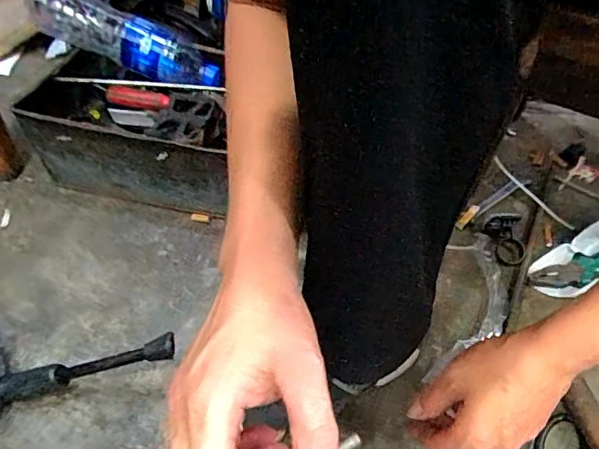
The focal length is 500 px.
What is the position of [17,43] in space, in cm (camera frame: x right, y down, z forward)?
(-45.1, -28.6, 95.0)

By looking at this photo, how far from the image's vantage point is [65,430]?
490mm

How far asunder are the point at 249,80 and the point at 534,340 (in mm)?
265

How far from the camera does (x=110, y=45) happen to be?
74.6cm

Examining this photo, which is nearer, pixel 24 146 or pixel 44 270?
pixel 44 270

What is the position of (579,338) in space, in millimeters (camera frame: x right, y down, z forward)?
(176, 72, 281)

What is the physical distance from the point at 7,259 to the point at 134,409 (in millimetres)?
275

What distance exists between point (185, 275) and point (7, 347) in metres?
0.19

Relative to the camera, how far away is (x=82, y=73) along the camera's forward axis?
0.72 meters

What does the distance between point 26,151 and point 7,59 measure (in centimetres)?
25.4

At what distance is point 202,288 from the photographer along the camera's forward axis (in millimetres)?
608

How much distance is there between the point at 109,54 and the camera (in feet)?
2.44

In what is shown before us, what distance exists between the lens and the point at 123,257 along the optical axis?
2.115ft

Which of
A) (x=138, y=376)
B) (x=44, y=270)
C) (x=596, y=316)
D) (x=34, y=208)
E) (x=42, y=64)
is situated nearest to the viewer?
(x=596, y=316)

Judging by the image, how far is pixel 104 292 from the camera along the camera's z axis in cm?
60.3

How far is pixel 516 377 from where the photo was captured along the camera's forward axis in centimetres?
30.1

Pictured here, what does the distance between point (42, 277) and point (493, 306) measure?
0.53 m

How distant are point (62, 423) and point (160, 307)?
0.502 feet

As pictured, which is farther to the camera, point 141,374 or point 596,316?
point 141,374

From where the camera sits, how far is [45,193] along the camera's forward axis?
2.379 ft

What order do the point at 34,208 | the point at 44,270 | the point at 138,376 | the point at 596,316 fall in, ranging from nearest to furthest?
the point at 596,316 → the point at 138,376 → the point at 44,270 → the point at 34,208

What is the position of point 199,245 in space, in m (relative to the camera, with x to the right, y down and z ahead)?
(-0.121, 0.032, 0.659)

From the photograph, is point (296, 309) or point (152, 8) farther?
point (152, 8)
